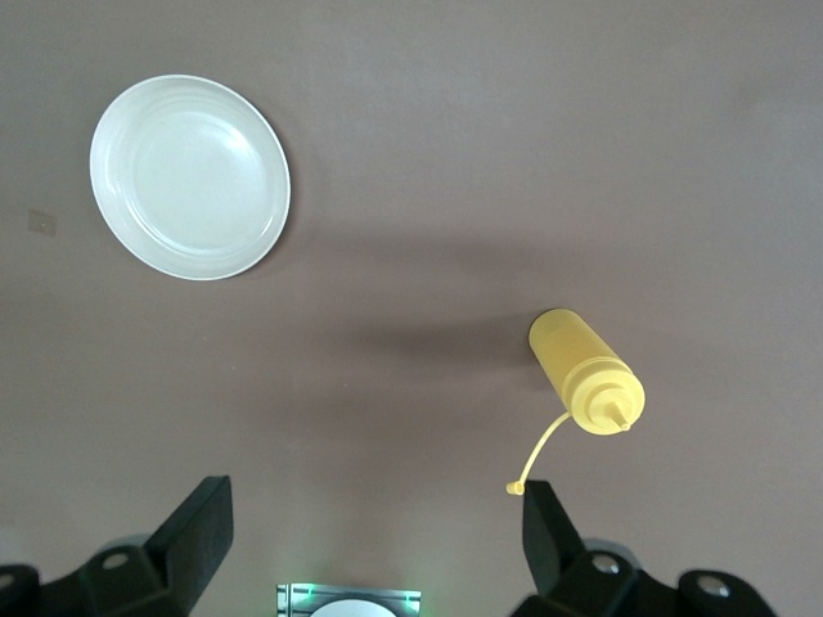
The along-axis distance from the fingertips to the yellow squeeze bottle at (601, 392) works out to 23 cm.
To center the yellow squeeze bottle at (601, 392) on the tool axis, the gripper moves 16 cm to the right and 3 cm down.
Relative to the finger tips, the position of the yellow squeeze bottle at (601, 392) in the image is higher.
